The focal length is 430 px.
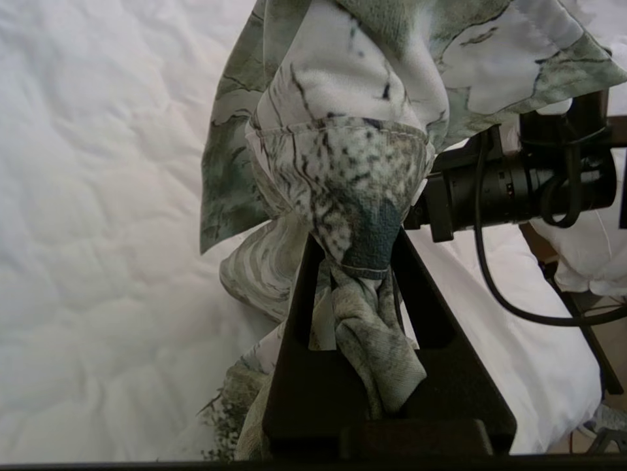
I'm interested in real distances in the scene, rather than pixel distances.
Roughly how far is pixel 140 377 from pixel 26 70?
1.086 ft

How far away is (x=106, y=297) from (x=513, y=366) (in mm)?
487

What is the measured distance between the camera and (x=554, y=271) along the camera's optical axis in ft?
4.263

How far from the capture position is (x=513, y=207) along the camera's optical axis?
0.312 meters

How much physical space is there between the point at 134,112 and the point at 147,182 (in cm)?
8.6

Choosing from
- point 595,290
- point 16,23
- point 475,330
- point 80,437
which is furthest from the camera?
point 595,290

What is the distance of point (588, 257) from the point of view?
1.198 metres

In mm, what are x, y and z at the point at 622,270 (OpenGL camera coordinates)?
(868, -98, -1173)

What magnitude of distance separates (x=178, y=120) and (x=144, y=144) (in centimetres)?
5.2

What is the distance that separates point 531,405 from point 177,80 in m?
0.600

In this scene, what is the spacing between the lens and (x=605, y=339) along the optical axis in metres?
1.830

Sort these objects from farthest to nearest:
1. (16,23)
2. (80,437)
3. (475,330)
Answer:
(475,330)
(16,23)
(80,437)

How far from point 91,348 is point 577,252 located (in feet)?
4.206

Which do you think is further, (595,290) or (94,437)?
(595,290)

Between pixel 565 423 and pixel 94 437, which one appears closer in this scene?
pixel 94 437

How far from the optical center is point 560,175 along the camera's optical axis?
295mm

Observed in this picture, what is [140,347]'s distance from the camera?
38.1 cm

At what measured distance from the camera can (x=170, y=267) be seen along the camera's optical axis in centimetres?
42.2

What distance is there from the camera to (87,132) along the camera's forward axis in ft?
1.433

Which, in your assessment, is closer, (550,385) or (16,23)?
(16,23)

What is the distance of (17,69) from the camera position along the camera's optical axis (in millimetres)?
433

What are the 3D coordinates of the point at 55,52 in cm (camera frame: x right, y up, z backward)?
(-27.5, 19.6, -45.4)

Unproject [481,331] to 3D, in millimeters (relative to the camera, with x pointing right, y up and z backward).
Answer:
(217, -125, -545)
